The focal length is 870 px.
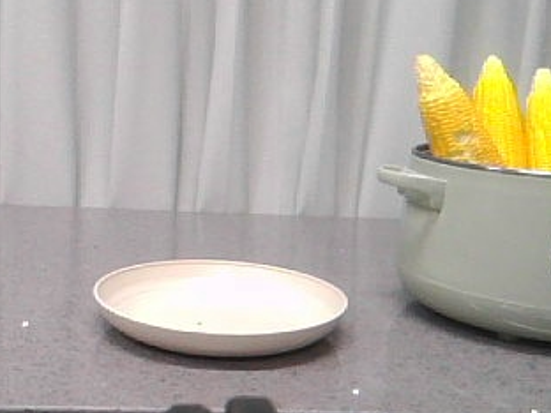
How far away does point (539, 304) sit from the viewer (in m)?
0.643

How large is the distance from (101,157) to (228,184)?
0.167 metres

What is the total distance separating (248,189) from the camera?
1148mm

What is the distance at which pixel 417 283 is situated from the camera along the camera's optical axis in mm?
713

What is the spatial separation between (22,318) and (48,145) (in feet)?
1.548

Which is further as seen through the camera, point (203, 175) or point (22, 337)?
point (203, 175)

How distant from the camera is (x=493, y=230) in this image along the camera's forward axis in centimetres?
65.6

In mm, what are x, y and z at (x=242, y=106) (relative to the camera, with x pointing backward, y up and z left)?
(-1114, 126, 41)

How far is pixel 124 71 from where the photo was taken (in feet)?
3.533

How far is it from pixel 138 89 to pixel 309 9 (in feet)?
0.768

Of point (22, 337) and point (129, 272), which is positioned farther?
point (129, 272)

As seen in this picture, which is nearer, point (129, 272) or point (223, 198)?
point (129, 272)

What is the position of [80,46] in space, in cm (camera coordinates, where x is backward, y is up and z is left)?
(-109.0, 20.0, 24.4)

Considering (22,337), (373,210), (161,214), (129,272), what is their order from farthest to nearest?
(373,210) → (161,214) → (129,272) → (22,337)

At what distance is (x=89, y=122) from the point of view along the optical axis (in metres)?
1.108

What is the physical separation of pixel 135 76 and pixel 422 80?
0.475 meters

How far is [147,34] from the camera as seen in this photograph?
3.540 feet

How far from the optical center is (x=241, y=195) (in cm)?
114.1

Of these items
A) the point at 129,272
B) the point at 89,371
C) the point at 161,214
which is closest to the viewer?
the point at 89,371

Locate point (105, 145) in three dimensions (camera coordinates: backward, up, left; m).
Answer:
(-1.112, 0.078, 0.218)

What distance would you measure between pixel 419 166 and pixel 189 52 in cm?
47.7

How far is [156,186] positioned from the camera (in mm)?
1123

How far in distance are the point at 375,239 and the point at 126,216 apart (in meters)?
0.301
